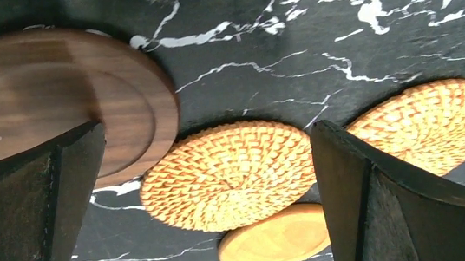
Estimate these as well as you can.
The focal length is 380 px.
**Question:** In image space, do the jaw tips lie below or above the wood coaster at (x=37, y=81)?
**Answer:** below

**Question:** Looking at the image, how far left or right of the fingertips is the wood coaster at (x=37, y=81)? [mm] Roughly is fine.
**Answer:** left 57

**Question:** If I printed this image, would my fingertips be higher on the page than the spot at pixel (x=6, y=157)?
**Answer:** yes

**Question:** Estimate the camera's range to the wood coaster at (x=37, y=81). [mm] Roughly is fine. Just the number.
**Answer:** 131

